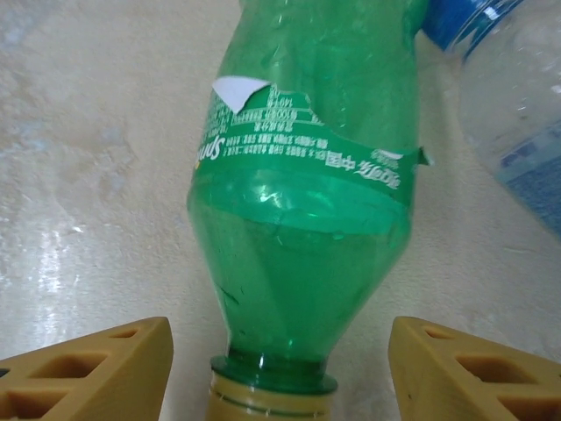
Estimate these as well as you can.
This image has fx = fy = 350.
How far is the point at (252, 260) from the green bottle @ (298, 220) in m? Number only. -> 0.014
i need the depth for the point at (252, 260)
I need it in m. Number only. -> 0.077
I want to know how far the counter @ (70, 132) is from the point at (257, 238). I need it in m. Number only. -> 0.104
How far does the counter @ (70, 132) lie from the point of view of this shot in m? Number only. -> 0.134
dist the point at (160, 117) to the point at (181, 314) in m? Number only. -> 0.076
What depth does the camera see the green bottle @ (298, 220) at in m? Number only. -> 0.072
Give me the difference in range between the point at (160, 117) and the point at (360, 79), the first being farther. I need it in m. Number only. -> 0.056
